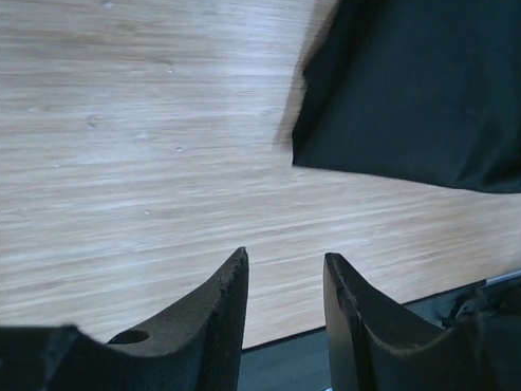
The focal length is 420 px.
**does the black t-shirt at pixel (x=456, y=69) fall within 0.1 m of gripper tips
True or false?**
false

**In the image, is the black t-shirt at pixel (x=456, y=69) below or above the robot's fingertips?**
above

